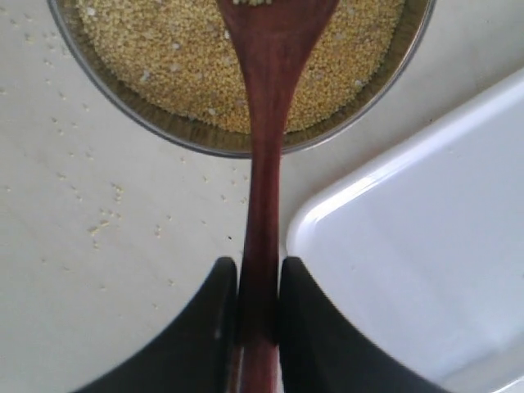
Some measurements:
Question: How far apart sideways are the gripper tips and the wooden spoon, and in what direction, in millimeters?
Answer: 5 millimeters to the right, more or less.

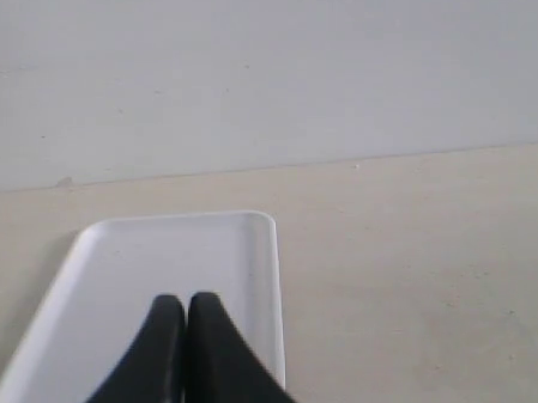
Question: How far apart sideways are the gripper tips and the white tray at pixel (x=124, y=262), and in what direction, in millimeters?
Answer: 55 millimeters to the left, more or less.

